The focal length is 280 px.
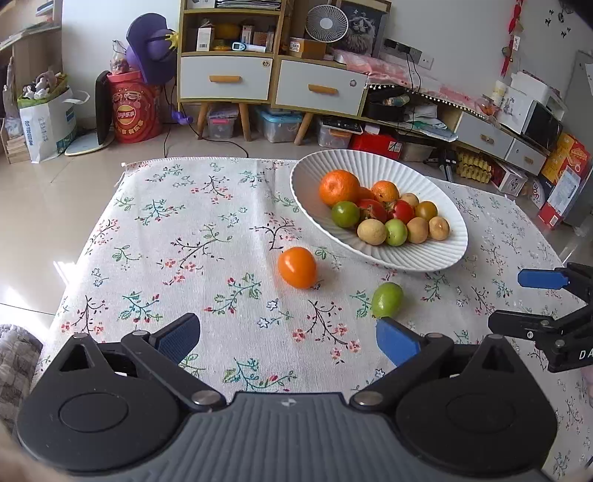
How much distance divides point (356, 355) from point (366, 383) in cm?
2.4

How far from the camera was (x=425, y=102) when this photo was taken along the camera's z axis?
1.041 m

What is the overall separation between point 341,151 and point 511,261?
299mm

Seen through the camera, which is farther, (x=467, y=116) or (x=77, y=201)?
(x=467, y=116)

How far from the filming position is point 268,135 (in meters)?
1.140

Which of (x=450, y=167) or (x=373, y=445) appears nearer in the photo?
(x=373, y=445)

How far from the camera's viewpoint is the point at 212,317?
0.202 meters

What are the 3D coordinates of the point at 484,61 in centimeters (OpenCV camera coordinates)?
(113.0, -110.8, 98.5)

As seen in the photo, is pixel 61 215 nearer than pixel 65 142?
Yes

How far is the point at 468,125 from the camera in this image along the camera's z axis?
1047 millimetres

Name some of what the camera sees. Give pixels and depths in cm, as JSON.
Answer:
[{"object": "flowered cloth", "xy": [193, 237], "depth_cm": 25.6}, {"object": "white ribbed bowl", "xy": [426, 256], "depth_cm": 24.2}, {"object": "orange fruit", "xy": [297, 267], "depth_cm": 22.1}, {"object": "green fruit", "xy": [387, 299], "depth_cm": 21.0}]

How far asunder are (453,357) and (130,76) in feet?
4.150

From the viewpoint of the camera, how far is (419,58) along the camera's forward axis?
1.048 metres

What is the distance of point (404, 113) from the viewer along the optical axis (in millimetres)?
1048

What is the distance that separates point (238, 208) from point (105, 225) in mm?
152

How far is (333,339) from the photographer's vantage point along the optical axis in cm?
20.4

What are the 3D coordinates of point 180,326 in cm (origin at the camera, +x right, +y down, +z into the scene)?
(-4.7, 3.2, 11.2)

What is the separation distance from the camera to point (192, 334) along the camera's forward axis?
0.395ft
